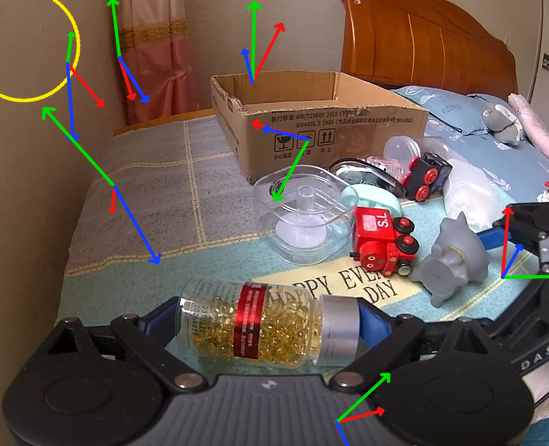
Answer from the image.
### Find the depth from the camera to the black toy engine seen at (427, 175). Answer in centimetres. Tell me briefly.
Somewhere near 24.2 cm.

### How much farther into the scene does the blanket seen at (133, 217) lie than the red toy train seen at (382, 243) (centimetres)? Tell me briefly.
4.3 cm farther.

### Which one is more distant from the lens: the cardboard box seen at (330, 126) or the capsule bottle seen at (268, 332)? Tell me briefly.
Probably the cardboard box.

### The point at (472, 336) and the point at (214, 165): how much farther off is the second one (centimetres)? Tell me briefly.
23.8 cm farther.

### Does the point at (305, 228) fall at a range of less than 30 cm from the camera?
Yes.

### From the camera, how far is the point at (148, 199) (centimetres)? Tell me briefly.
Roughly 25.4 cm from the viewpoint.

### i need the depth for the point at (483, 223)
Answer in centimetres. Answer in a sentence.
Its depth is about 23.3 cm.

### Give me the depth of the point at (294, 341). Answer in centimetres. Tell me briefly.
Somewhere near 11.6 cm.

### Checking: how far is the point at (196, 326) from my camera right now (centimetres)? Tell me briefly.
Close to 11.9 cm.

